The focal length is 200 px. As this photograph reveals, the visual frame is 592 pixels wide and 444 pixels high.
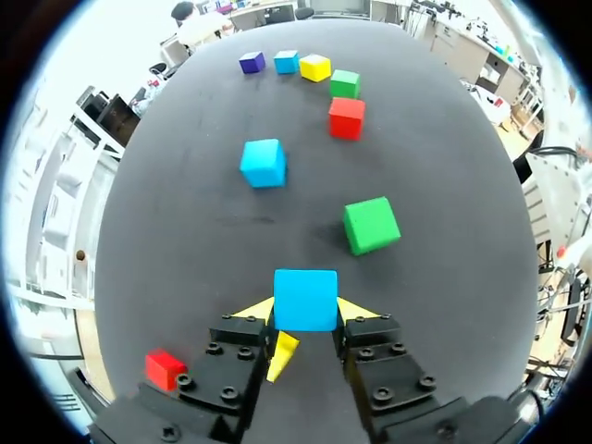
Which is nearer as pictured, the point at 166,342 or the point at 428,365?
the point at 428,365

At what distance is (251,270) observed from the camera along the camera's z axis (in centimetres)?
15.2

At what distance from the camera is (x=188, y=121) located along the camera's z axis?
225mm

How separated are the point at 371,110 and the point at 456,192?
0.13m

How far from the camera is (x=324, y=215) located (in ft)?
0.52

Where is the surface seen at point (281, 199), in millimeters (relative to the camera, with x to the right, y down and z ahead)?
(-20, -24, 168)

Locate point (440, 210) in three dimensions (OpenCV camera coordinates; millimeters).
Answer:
(125, -15, 148)

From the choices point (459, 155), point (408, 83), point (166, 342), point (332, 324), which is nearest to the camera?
point (332, 324)

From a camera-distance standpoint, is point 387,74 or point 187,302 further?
point 387,74

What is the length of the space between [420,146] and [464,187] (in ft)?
0.22

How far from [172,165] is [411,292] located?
0.30 m

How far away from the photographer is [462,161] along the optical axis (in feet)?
0.52

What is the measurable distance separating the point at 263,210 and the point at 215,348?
12.2 centimetres

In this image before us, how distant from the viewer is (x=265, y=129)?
19.5 cm

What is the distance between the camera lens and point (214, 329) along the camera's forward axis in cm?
6.9

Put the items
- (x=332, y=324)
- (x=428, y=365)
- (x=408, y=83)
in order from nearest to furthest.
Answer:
1. (x=332, y=324)
2. (x=428, y=365)
3. (x=408, y=83)

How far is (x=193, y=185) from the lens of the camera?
18.5 centimetres

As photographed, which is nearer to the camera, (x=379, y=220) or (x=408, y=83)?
(x=379, y=220)

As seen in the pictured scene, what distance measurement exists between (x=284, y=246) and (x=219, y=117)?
0.20 m

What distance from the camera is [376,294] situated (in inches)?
5.36

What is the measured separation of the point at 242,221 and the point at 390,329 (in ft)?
0.47

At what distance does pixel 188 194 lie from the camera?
18.3 cm

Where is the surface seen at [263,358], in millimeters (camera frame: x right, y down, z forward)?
(-18, 57, 69)
